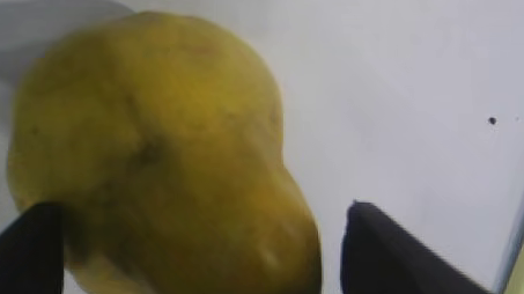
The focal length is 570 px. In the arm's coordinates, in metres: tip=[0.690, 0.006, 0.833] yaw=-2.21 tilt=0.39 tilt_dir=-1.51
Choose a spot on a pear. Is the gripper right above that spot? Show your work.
Pear: pixel (164, 177)
Where the gripper would land: (204, 243)
Error right in the picture ≈ -0.013 m
Error up in the picture ≈ 0.019 m
Picture right, in the arm's axes = (cos(yaw), sin(yaw)) = (cos(-2.21), sin(-2.21)) = (-0.597, -0.803)
Picture up, in the arm's axes = (-sin(yaw), cos(yaw)) = (0.803, -0.597)
Move = error right × picture right + error up × picture up = -0.013 × (-0.597, -0.803) + 0.019 × (0.803, -0.597) = (0.023, -0.001) m
New position = tip + move = (0.690, 0.006) + (0.023, -0.001) = (0.713, 0.005) m
Length of the move = √(0.023² + (-0.001)²) = 0.023 m
Lined up (within 0.02 m)? 0.023 ≥ 0.02, so no
